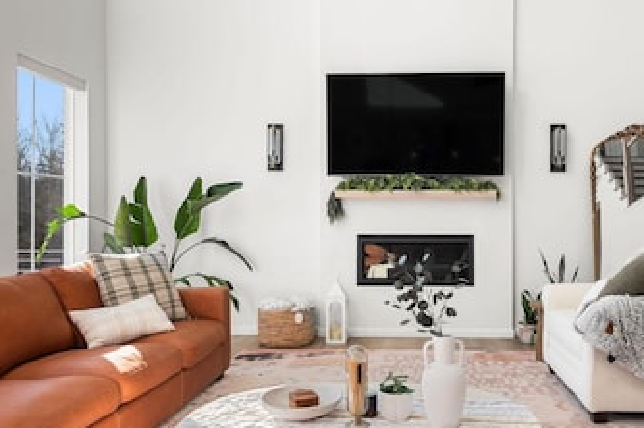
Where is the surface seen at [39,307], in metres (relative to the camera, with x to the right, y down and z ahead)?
(-1.31, 0.44, 3.21)

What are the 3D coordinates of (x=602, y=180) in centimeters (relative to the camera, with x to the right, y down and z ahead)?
(238, -29, 509)

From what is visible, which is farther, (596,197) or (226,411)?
(596,197)

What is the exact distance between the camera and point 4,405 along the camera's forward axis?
229cm

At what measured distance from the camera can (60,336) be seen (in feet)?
10.8

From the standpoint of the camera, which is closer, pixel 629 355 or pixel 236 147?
pixel 629 355

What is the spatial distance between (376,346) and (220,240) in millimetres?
1671

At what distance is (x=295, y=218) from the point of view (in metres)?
5.60

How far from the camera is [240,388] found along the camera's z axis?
3.87 metres

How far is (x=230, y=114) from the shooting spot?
5.73 meters

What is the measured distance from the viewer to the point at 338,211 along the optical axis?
17.6 feet

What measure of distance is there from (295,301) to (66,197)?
6.86 feet

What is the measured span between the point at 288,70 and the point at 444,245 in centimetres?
205

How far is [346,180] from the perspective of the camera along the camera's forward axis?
5407 mm

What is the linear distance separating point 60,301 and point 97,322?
0.24 m

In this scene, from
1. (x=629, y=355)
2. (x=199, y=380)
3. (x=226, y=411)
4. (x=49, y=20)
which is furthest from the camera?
(x=49, y=20)

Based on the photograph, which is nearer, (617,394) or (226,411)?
(226,411)

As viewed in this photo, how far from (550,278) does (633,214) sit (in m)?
0.90

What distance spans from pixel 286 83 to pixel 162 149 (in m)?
1.24

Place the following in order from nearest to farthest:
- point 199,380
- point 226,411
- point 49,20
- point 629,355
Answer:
point 226,411
point 629,355
point 199,380
point 49,20

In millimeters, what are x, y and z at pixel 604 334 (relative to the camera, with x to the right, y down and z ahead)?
(1365, 584, 2892)

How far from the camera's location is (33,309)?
3165mm

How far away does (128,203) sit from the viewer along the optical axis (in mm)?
5592
